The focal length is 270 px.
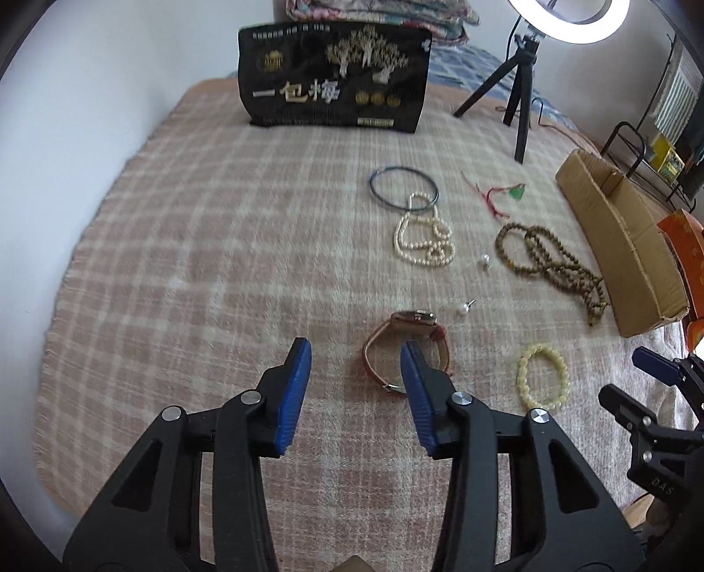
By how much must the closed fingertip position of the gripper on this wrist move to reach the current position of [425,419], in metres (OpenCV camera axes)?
(0.023, 0.010, -0.055)

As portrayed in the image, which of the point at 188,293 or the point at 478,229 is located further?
the point at 478,229

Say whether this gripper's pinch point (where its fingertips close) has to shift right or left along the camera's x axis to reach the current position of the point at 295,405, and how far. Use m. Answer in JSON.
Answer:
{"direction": "left", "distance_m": 0.019}

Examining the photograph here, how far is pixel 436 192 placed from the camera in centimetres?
26.3

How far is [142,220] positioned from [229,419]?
27.4cm

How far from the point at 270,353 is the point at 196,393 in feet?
0.214

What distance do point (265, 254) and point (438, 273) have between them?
143mm

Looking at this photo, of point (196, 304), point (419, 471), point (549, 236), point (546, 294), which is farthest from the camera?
point (549, 236)

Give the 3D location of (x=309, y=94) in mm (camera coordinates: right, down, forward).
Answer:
(-54, -232, 285)

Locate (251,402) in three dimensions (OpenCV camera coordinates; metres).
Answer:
(-0.031, 0.038, 0.072)

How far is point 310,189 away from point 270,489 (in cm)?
25.7

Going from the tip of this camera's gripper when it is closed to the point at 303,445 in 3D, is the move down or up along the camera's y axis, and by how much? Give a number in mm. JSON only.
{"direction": "down", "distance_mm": 74}

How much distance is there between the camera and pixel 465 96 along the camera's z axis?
424 mm

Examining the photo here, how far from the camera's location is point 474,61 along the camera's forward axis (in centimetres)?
72.5

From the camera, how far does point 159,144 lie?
0.987 ft

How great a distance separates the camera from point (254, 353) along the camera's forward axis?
17.6 cm

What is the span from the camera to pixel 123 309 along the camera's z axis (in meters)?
0.180

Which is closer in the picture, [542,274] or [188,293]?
[188,293]

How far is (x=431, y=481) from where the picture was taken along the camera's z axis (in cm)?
13.8

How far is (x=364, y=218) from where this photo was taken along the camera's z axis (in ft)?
0.784

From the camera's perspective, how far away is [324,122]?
31.6 centimetres

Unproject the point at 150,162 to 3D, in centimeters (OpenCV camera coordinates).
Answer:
(-28.5, -16.2, 27.8)

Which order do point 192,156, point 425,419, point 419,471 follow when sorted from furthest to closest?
point 192,156 → point 419,471 → point 425,419

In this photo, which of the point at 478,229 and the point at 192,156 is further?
the point at 192,156

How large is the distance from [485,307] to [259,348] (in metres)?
0.176

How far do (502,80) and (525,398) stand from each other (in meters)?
0.970

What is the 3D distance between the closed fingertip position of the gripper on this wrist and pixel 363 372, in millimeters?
54
